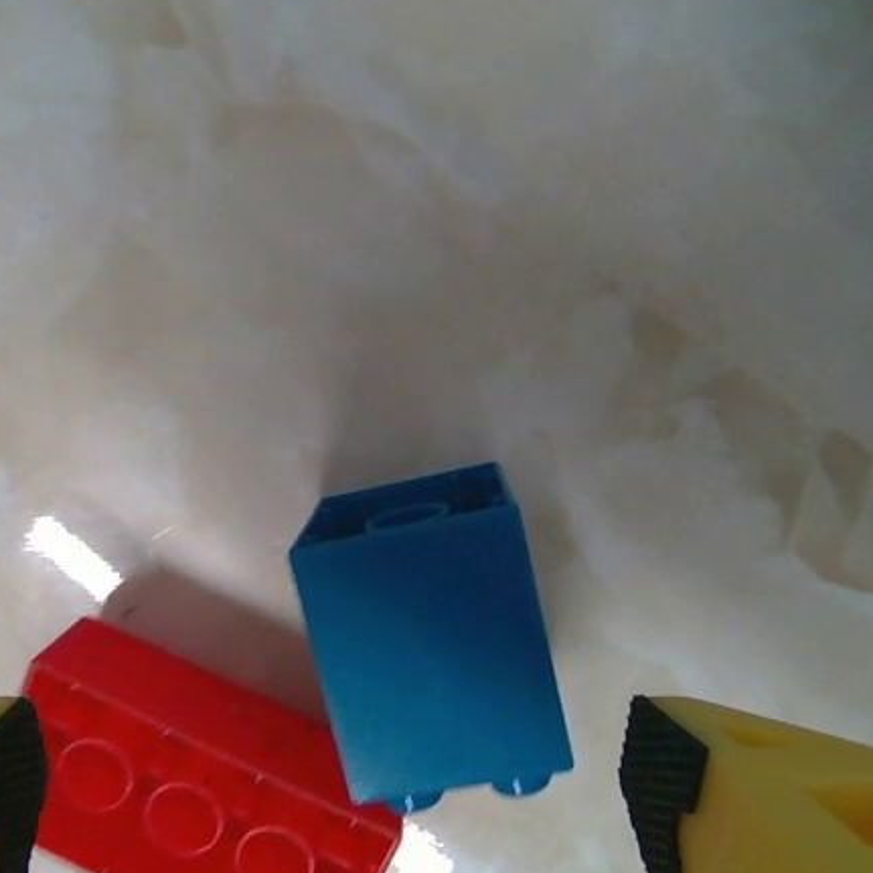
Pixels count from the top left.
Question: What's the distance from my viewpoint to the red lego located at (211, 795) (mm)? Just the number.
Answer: 125

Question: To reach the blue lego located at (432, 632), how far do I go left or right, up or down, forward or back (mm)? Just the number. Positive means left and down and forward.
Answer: -13, -2, 16

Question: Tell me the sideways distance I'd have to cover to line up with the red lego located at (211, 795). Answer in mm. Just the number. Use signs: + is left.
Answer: 19

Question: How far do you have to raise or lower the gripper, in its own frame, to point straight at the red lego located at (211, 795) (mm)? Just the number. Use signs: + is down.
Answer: 33

